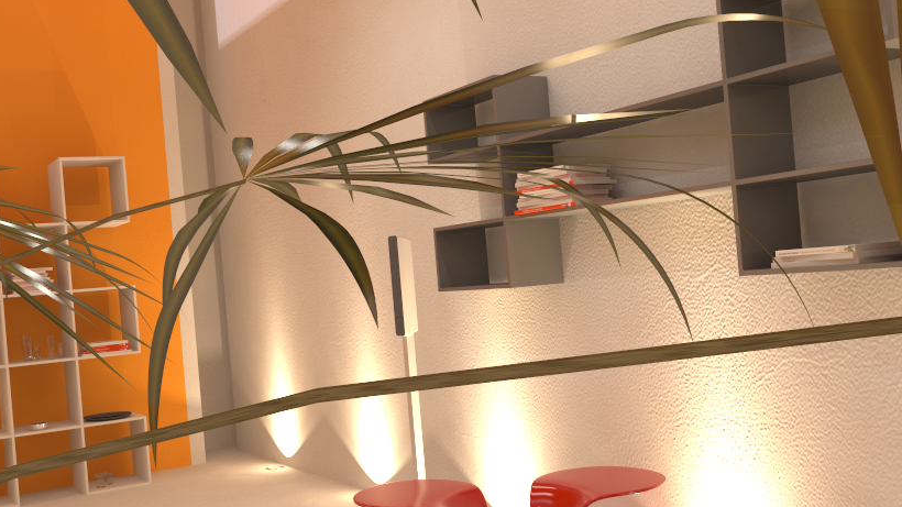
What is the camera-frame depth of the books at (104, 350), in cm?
592.9
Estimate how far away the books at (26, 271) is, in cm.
579.1
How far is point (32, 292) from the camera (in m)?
5.777
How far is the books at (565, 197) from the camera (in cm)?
343.9
